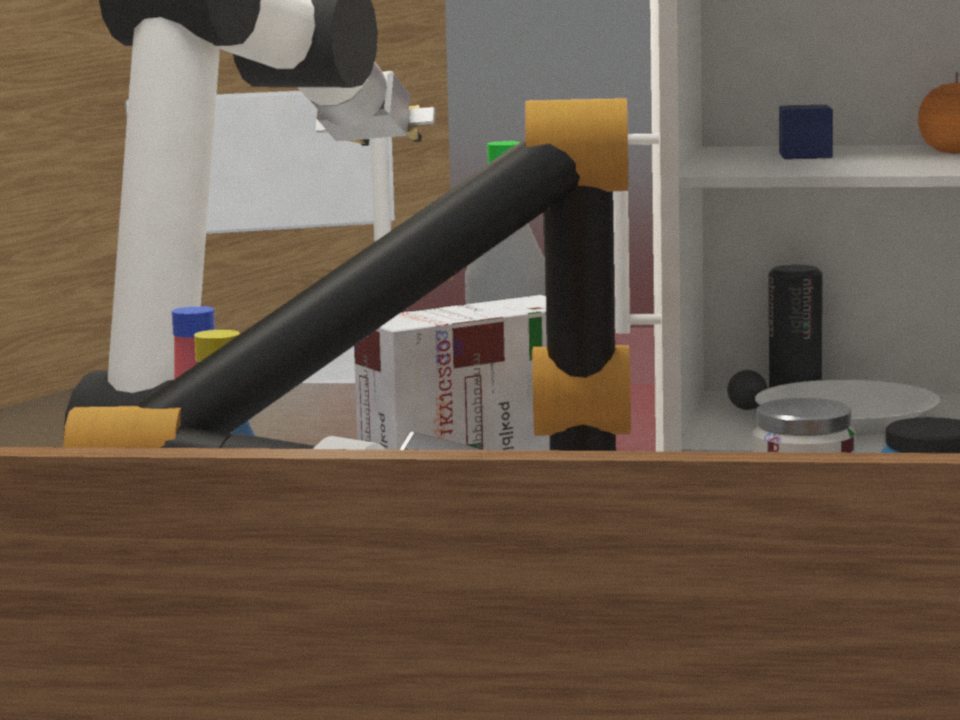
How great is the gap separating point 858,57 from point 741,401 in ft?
1.185

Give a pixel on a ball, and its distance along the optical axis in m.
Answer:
(745, 389), 2.257 m

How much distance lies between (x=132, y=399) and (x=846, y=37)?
2.834 ft

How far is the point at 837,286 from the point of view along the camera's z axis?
2.328m

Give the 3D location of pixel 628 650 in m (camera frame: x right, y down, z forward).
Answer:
(0.074, 0.144, 1.139)

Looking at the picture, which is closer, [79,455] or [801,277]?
[79,455]

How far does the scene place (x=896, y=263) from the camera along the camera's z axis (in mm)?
2312

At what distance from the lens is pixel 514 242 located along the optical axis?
201.5cm

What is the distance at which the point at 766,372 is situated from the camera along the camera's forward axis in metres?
2.359

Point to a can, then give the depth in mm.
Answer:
(795, 324), 2279 mm

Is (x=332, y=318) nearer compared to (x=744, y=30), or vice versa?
(x=332, y=318)

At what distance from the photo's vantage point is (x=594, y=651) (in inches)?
44.93

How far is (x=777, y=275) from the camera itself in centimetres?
227.8

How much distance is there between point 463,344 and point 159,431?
0.349m

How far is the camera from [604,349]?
5.218 ft

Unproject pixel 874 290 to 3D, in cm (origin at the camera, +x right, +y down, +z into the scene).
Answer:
(39.9, -7.0, 232.1)

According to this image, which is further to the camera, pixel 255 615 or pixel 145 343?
pixel 145 343

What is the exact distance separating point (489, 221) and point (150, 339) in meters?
0.423

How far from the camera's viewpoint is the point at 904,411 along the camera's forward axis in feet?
7.276
